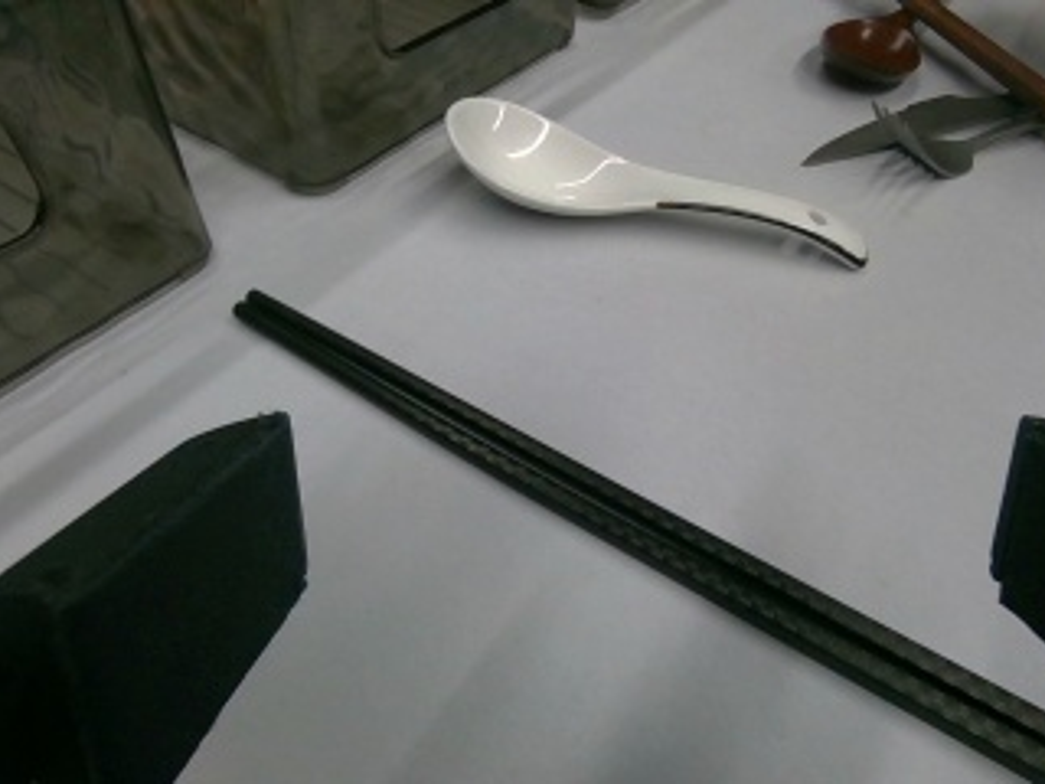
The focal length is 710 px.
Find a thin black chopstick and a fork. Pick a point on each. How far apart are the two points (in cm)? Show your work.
Thin black chopstick: at (1000, 726), depth ~ 13.6 cm
Fork: at (942, 155), depth ~ 26.8 cm
Difference across the image ~ 16.4 cm
Depth difference = 26.8 - 13.6 = 13.2 cm
Total distance = sqrt(difference across the image**2 + depth difference**2) = sqrt(16.4**2 + 13.2**2) = 21.1 cm
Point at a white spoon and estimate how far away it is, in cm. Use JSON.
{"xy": [543, 168], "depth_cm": 21.6}
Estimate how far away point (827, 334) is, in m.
0.203
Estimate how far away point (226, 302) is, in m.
0.187
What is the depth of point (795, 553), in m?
0.159
